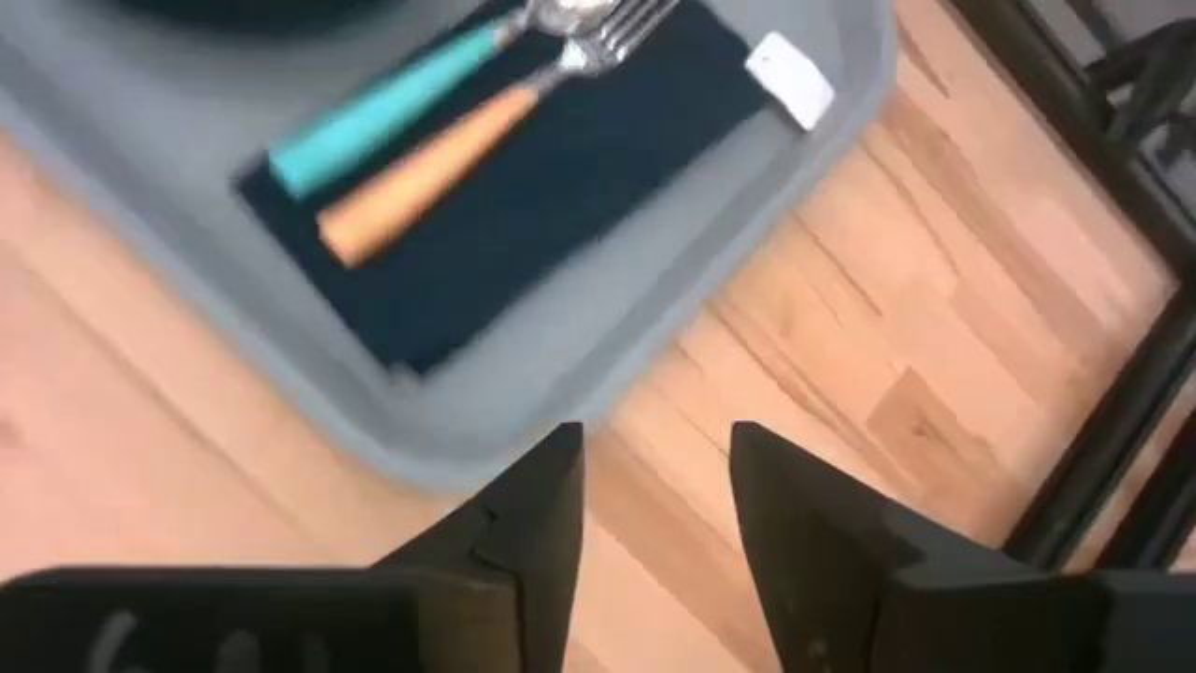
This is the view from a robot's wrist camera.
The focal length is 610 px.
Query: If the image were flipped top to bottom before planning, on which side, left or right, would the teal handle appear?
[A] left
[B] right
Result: [A]
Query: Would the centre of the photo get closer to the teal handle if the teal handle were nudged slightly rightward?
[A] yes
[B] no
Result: [A]
